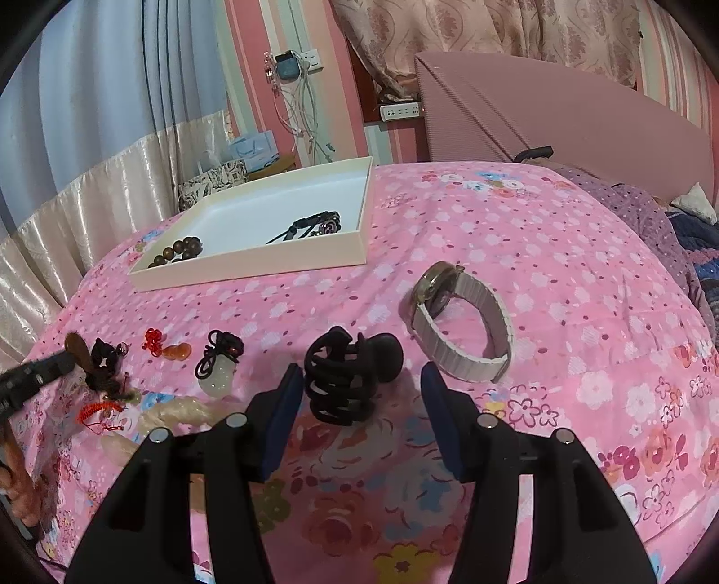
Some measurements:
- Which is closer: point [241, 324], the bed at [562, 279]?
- Comparing point [241, 324] with the bed at [562, 279], the nearer to the camera is the bed at [562, 279].
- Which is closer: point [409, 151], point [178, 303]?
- Comparing point [409, 151] with point [178, 303], the nearer to the camera is point [178, 303].
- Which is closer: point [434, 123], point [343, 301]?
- Comparing point [434, 123] with point [343, 301], the nearer to the camera is point [343, 301].
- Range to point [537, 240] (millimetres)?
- The range from the camera to point [537, 240] is 212 millimeters.
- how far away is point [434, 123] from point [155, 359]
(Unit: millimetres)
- The straight-line distance between point [155, 359] and point [434, 123] is 965 millimeters.
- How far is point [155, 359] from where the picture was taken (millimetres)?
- The distance between the lens and point [155, 359] is 194 millimeters.
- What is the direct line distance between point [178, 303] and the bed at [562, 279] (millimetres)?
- distance from point [178, 303] to the bed at [562, 279] is roughly 365 millimeters
